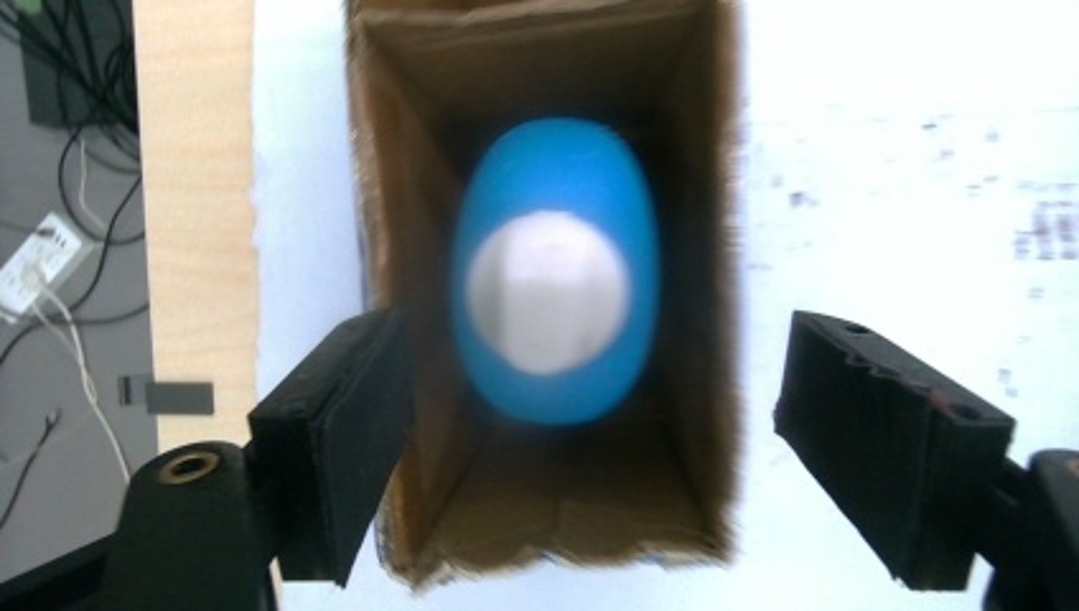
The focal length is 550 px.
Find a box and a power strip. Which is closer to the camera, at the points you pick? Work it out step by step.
Box: at (517, 57), depth: about 17.2 cm
Power strip: at (39, 268), depth: about 105.4 cm
Depths: 17.2 < 105.4
Closer to the camera: box
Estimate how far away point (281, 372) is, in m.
0.337
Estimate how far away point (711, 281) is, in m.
0.151
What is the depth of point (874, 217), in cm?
29.1
